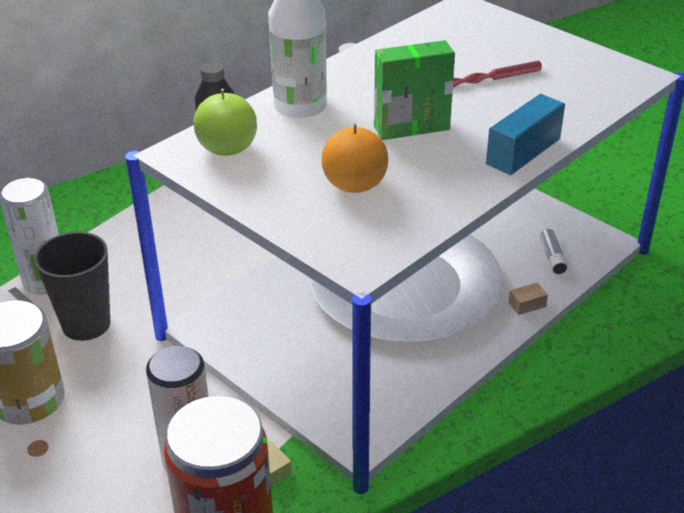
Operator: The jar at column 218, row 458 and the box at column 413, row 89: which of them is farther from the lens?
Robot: The box
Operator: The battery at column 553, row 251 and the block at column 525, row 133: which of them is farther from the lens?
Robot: The battery
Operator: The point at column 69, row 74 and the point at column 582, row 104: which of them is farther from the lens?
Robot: The point at column 69, row 74
